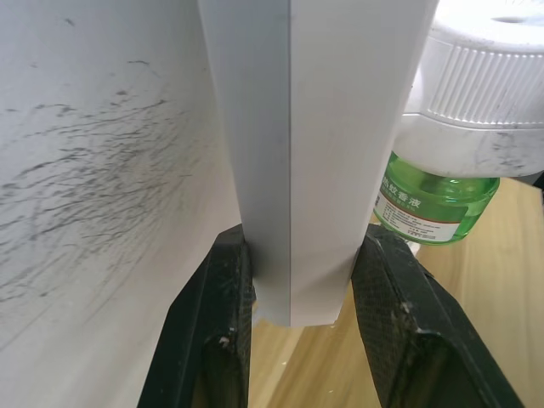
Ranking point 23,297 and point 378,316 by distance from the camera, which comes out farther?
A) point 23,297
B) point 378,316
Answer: A) point 23,297
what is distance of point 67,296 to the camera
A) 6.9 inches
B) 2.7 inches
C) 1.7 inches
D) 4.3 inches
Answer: D) 4.3 inches
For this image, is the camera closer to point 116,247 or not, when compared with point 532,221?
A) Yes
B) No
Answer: A) Yes
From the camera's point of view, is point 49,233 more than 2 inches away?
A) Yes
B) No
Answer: A) Yes
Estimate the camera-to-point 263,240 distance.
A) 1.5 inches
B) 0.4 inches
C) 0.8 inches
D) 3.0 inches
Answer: D) 3.0 inches
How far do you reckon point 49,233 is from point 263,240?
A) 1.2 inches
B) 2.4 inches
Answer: B) 2.4 inches
